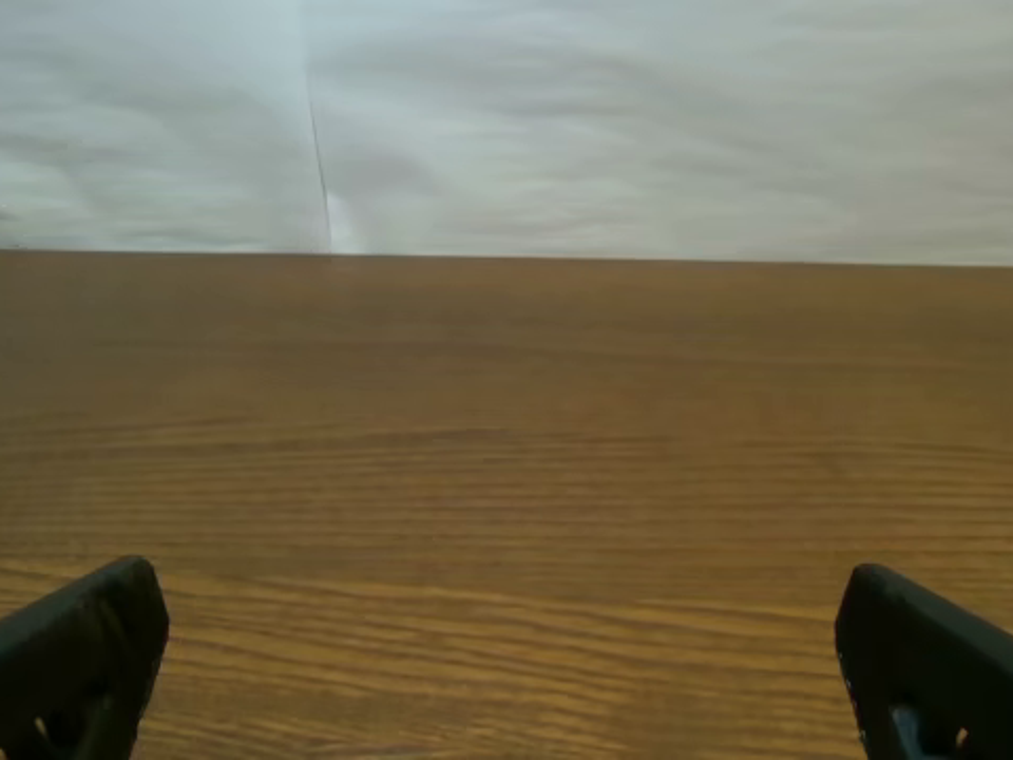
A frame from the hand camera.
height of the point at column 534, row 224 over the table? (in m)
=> 0.03
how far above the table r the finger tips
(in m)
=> 0.17
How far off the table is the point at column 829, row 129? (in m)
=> 0.11
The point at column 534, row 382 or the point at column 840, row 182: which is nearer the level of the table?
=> point at column 534, row 382
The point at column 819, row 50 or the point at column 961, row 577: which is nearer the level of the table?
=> point at column 961, row 577
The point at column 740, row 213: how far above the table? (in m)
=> 0.04
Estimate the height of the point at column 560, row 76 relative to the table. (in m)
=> 0.15
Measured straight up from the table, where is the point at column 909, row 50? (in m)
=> 0.17
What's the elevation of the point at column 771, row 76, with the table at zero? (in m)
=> 0.15
